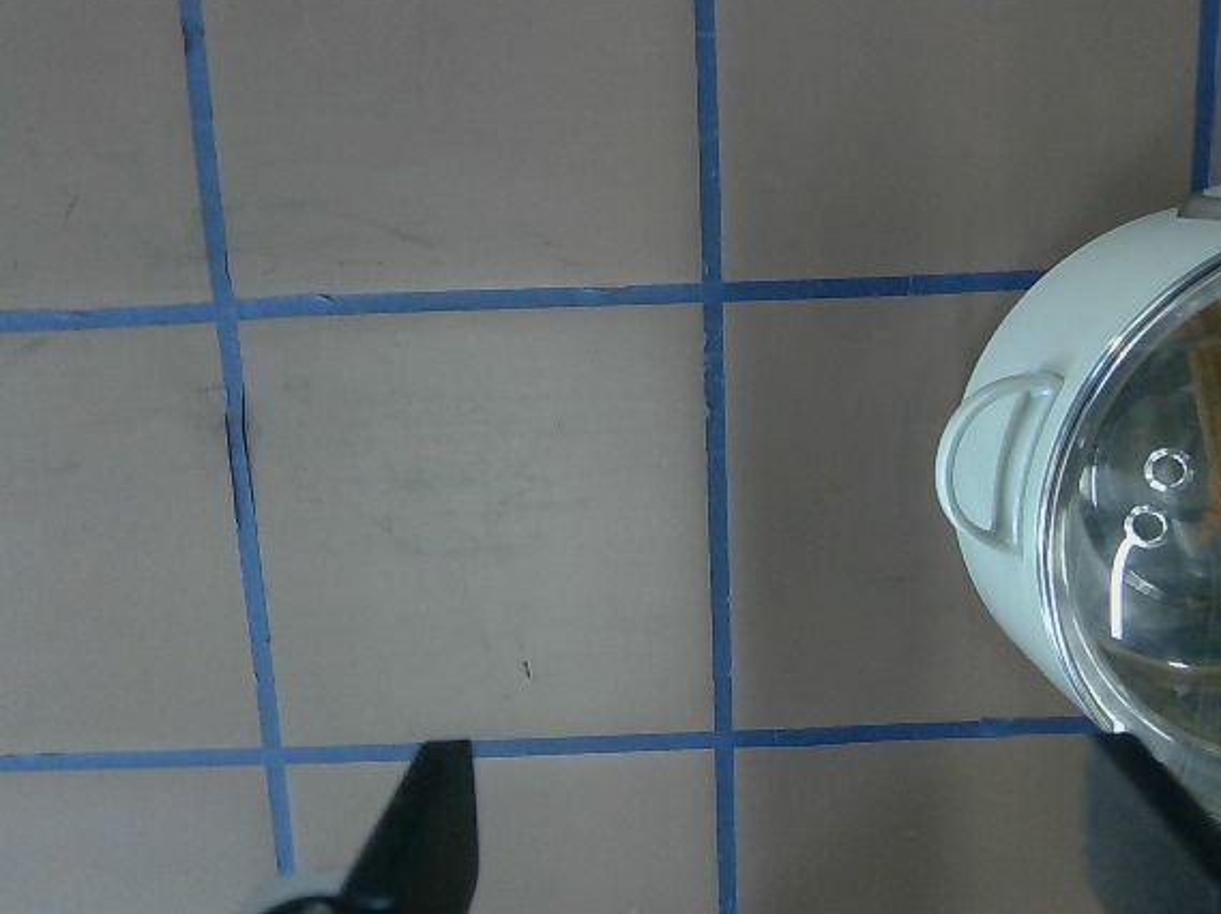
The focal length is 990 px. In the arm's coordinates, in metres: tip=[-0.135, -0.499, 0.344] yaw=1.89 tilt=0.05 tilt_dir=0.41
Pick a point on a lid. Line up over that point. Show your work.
Lid: pixel (1217, 436)
Going straight down, the gripper lands at: (714, 411)
Gap right in the picture ≈ 0.230 m
Gap up in the picture ≈ -0.006 m
Picture right, in the arm's axes = (cos(yaw), sin(yaw)) = (cos(1.89), sin(1.89)) = (-0.314, 0.949)
Picture up, in the arm's axes = (-sin(yaw), cos(yaw)) = (-0.949, -0.314)
Move = gap right × picture right + gap up × picture up = 0.230 × (-0.314, 0.949) + (-0.006) × (-0.949, -0.314) = (-0.067, 0.220) m
New position = tip + move = (-0.135, -0.499) + (-0.067, 0.220) = (-0.202, -0.279) m
Length of the move = √((-0.067)² + 0.220²) = 0.230 m
Lined up before the move (within 0.02 m)? 0.230 ≥ 0.02, so no
